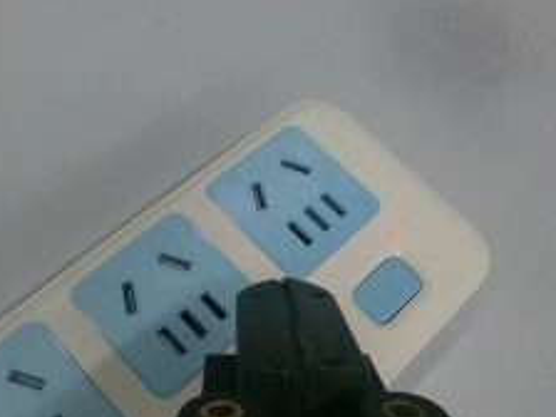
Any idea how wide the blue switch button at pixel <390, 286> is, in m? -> 0.011 metres
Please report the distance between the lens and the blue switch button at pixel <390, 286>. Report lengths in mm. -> 133 millimetres
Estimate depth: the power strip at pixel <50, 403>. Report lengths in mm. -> 114 millimetres
